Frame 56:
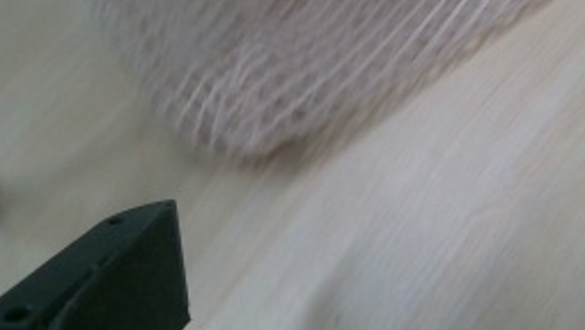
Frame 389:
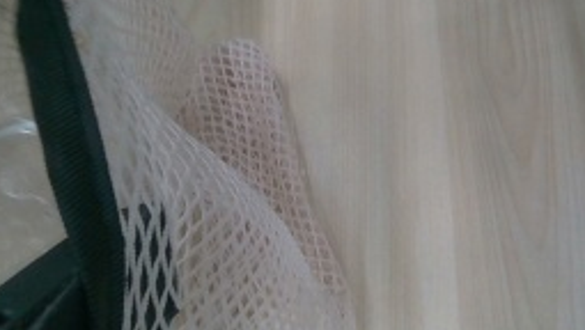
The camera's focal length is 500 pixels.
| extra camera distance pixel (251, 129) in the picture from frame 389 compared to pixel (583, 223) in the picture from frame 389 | 1.8 inches |
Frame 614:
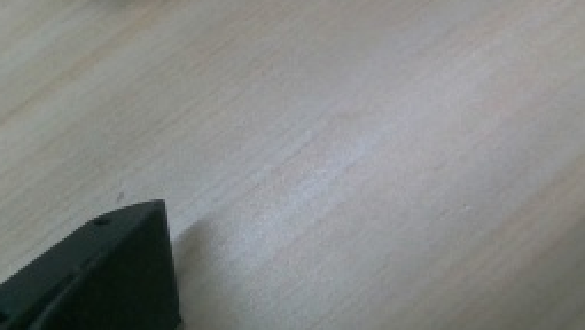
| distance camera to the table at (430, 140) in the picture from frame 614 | 4.1 inches |
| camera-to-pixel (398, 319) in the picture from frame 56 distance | 5.2 inches |
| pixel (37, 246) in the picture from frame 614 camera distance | 4.4 inches |
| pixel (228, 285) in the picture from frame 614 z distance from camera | 4.0 inches |
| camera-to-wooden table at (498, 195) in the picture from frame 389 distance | 8.8 inches |
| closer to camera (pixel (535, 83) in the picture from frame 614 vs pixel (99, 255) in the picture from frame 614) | pixel (99, 255) in the picture from frame 614 |
